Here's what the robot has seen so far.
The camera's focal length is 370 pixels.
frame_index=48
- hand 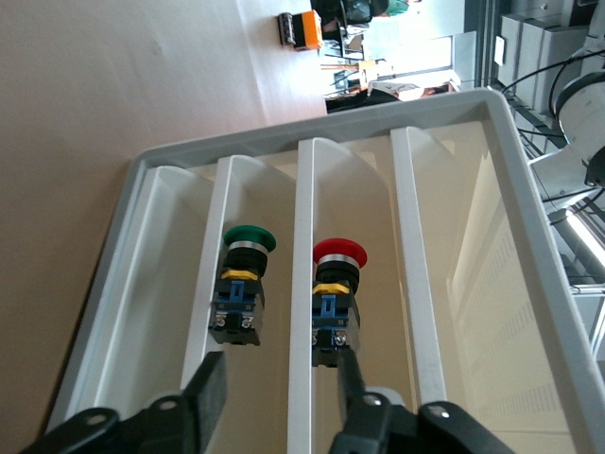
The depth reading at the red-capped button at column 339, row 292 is 0.220 m.
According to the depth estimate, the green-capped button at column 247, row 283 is 0.237 m from the camera.
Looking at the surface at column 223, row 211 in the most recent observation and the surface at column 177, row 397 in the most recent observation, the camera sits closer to the surface at column 177, row 397 in the most recent observation.
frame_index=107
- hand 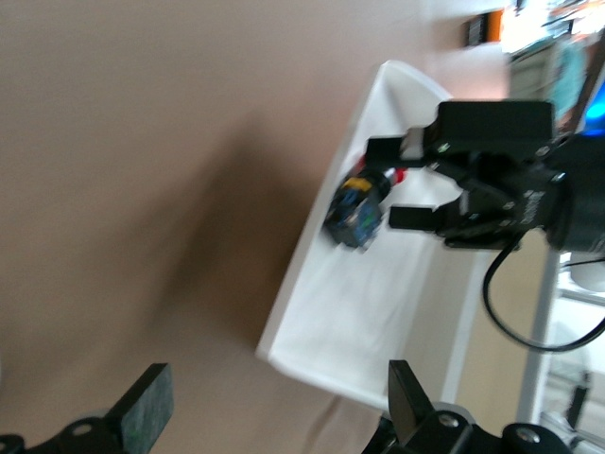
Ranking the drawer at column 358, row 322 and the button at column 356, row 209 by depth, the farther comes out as the drawer.
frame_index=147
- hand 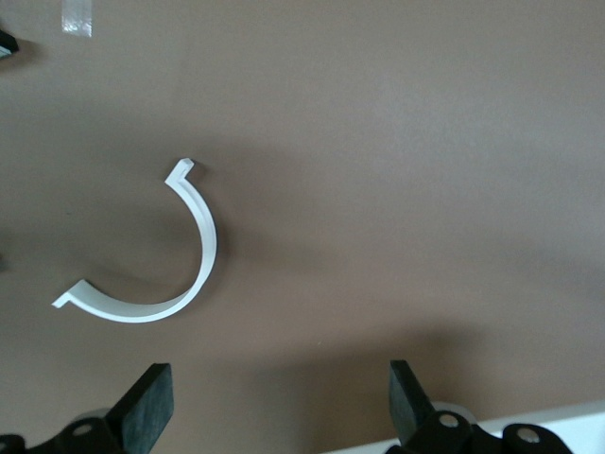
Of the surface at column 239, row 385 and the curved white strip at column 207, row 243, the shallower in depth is the curved white strip at column 207, row 243.
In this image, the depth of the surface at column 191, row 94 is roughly 0.324 m.
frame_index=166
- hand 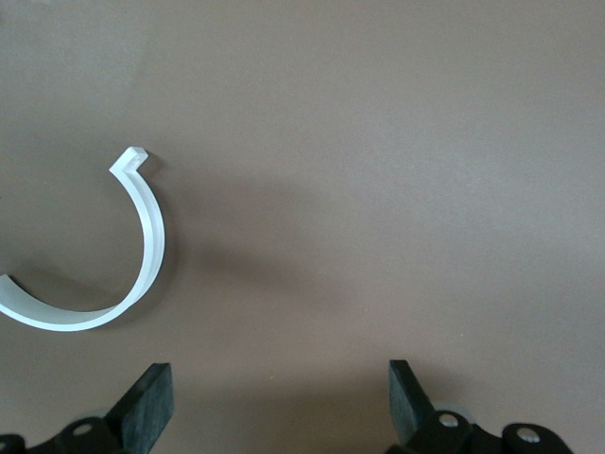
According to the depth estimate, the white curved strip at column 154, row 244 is 0.295 m from the camera.
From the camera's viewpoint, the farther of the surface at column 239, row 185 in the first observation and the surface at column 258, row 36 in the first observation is the surface at column 258, row 36 in the first observation.
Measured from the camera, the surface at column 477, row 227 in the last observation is 0.310 m away.
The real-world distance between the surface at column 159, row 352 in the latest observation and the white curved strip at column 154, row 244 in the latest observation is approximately 0.105 m.
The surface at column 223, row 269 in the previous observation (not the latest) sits 0.366 m from the camera.
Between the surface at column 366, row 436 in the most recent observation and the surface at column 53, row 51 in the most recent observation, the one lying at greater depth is the surface at column 366, row 436 in the most recent observation.
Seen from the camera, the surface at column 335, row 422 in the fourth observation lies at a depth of 0.340 m.
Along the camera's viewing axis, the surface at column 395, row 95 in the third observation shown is 0.327 m out.
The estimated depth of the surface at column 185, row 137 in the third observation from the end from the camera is 0.332 m.
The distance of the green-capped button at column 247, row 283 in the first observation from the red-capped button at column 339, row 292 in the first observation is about 0.060 m.
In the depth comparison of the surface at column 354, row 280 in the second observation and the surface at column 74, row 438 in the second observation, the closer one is the surface at column 74, row 438 in the second observation.
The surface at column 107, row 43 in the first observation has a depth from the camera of 0.286 m.
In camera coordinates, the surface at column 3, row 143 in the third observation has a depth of 0.332 m.
